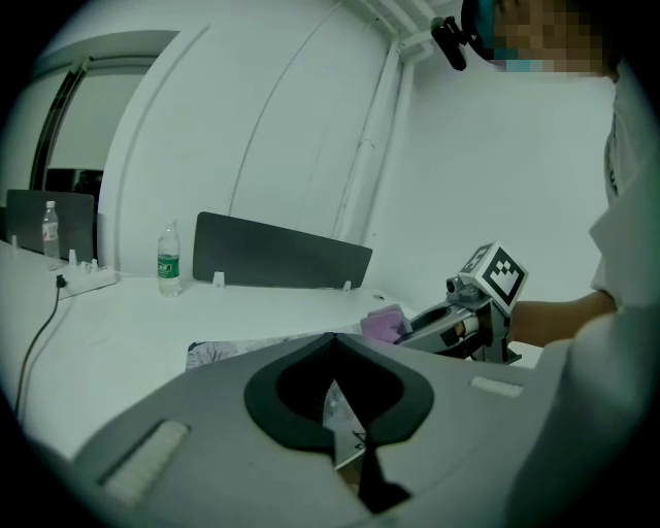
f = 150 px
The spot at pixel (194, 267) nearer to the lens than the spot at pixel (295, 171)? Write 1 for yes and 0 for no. 1
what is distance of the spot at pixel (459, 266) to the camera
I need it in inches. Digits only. 26.2
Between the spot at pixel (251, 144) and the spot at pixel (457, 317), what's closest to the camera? spot at pixel (457, 317)
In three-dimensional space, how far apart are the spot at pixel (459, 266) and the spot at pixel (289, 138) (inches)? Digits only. 40.0
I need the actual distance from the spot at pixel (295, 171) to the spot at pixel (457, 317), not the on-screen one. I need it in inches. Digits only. 29.0
